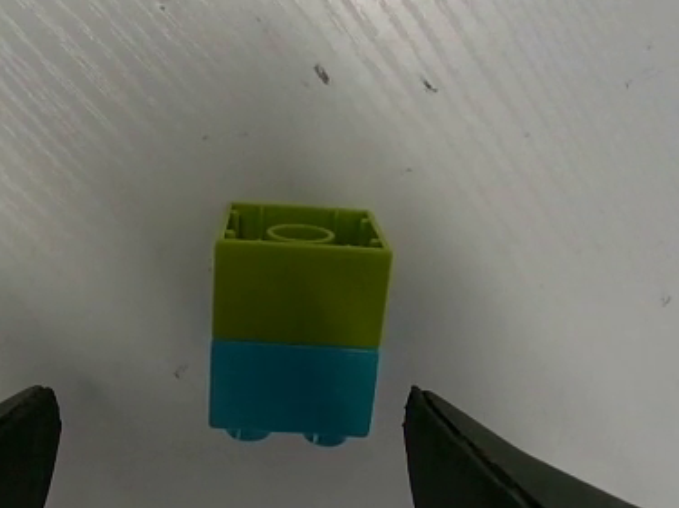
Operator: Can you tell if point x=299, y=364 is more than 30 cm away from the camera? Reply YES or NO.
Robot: NO
